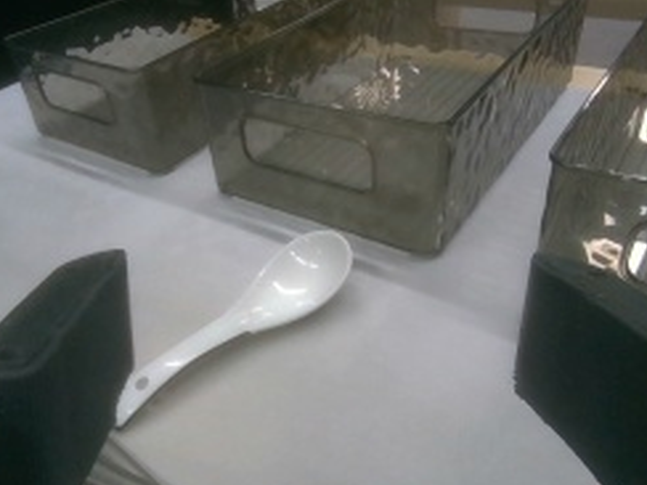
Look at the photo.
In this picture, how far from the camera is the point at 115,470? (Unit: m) The camera is 0.213m from the point at 115,470.
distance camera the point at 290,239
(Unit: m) That's 0.325m.
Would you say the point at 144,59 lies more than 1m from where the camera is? no
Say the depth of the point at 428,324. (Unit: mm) It's roughly 269mm from the lens.
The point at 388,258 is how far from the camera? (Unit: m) About 0.308m from the camera.
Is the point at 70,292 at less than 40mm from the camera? no
